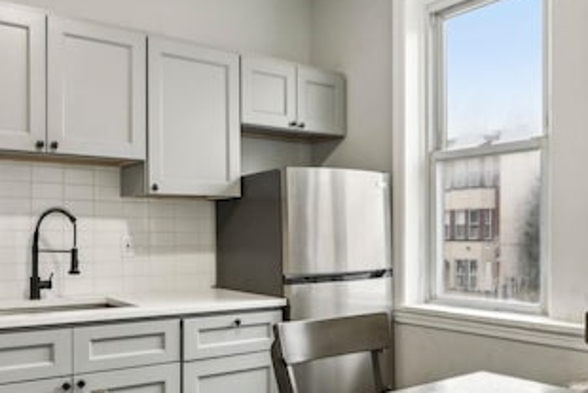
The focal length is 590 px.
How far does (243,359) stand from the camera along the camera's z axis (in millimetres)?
2641

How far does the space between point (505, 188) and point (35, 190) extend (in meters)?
2.29

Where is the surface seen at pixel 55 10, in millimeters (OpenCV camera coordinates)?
(-1182, -912, 2875)

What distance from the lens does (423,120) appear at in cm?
336

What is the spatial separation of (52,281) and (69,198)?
0.42 meters

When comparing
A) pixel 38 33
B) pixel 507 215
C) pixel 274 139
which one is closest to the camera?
pixel 38 33

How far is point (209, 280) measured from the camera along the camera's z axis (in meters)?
3.31

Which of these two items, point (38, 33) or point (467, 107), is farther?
point (467, 107)

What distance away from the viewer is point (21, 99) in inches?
95.2

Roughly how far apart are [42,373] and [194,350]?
25.5 inches

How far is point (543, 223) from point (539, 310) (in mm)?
400

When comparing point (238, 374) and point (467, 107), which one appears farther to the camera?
point (467, 107)

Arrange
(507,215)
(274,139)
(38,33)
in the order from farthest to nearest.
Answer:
(274,139)
(507,215)
(38,33)

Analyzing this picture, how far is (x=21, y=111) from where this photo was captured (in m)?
2.42

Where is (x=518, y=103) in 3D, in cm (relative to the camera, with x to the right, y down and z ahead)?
(107, -44, 299)

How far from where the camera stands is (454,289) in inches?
126

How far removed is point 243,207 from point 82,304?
0.97 metres

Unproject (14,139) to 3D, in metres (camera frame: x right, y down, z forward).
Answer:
(-1.18, -0.24, 2.38)

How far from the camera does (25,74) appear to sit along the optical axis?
243 cm

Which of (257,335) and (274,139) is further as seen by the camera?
(274,139)

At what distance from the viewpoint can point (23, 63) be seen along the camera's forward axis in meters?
2.43

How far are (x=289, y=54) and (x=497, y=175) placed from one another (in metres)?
1.53

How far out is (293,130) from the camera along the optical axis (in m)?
3.40
